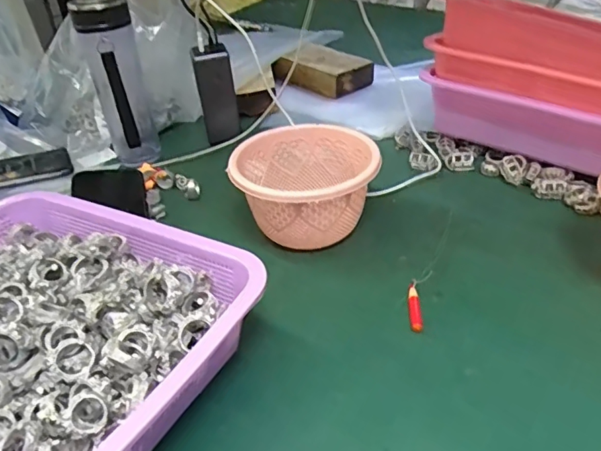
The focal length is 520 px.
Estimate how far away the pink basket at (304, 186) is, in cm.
54.6
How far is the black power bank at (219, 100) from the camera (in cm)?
73.1
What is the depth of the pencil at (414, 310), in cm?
45.6
